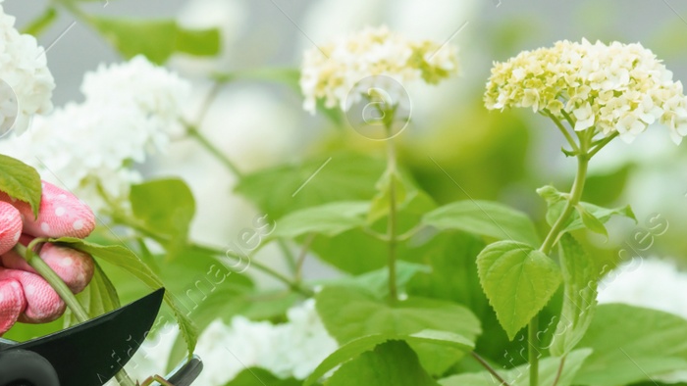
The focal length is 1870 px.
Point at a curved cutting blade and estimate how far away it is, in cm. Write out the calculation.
Position in the image: (96, 346)
Edge pixels: (57, 373), (164, 296)
Span in the image = √((164 - 57)² + (373 - 296)²) = 132 px
Real span ≈ 4.6 cm
Depth = focal length · real span / span in the image = 1870 · 4.6 / 132 = 65.2 cm
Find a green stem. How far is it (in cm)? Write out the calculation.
Position in the image: (392, 209)
Edge pixels: (389, 116), (394, 301)
Span in the image = √((394 - 389)² + (301 - 116)²) = 185 px
Real span ≈ 7.3 cm
Depth = focal length · real span / span in the image = 1870 · 7.3 / 185 = 73.8 cm
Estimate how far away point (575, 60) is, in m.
0.63
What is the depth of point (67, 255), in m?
0.70
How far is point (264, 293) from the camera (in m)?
0.85
